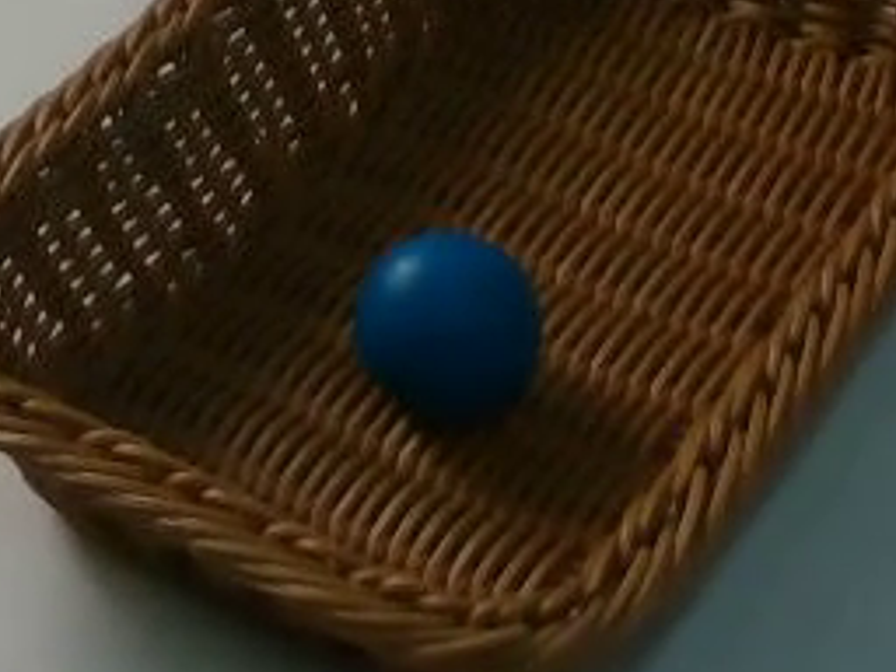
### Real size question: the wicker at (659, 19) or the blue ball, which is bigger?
wicker

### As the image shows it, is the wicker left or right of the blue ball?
right

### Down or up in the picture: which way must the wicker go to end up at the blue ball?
down

